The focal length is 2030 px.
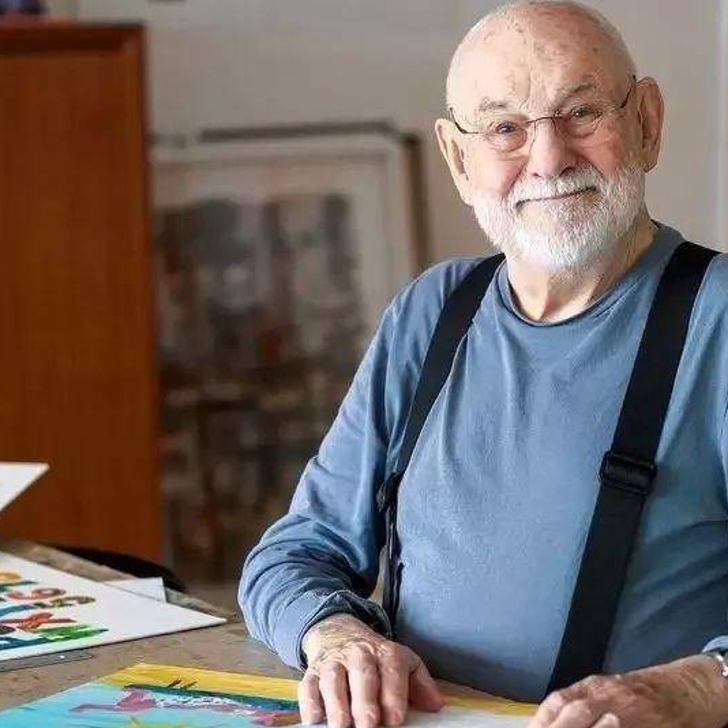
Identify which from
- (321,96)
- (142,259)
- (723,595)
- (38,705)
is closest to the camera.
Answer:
(38,705)

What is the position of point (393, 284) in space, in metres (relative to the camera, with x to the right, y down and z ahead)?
(0.07, -0.20, 4.98)

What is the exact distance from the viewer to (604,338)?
74.6 inches

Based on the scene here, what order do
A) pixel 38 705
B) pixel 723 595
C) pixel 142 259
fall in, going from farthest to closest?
pixel 142 259, pixel 723 595, pixel 38 705

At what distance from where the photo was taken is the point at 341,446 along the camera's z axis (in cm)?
202

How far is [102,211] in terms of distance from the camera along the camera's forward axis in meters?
4.20

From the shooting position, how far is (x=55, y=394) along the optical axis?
4216 millimetres

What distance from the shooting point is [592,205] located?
1.90 meters

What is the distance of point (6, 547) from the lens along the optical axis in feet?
7.06

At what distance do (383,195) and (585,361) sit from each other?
312cm

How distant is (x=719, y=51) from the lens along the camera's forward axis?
5.30 meters

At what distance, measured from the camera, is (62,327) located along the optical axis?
4209mm

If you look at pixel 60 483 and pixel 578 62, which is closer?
pixel 578 62

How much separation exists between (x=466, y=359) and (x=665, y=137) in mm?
3427

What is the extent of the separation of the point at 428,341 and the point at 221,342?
2912mm

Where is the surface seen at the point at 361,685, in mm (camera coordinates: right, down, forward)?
(-2, 241, 1520)

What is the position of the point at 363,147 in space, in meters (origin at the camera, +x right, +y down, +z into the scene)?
(0.00, -0.53, 4.96)

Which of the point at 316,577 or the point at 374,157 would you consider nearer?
the point at 316,577

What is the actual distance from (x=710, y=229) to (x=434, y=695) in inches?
155

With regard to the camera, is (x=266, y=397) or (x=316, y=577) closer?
(x=316, y=577)

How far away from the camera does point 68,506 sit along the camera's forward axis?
13.9ft

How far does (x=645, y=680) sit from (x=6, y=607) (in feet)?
2.20

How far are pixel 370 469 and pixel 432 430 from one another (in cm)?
9
